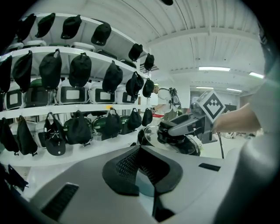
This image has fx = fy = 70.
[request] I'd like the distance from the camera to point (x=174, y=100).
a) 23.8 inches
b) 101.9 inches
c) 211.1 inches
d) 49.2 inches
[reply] d) 49.2 inches
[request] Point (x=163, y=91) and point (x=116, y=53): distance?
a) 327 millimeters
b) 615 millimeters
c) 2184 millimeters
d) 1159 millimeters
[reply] d) 1159 millimeters
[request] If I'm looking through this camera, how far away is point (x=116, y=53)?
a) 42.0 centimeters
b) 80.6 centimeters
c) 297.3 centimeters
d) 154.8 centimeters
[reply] b) 80.6 centimeters
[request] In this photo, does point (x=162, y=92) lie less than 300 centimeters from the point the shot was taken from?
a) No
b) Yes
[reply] b) Yes
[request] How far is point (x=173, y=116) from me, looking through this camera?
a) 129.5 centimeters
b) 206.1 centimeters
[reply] a) 129.5 centimeters
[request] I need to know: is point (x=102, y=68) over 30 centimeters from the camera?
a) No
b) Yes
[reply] b) Yes
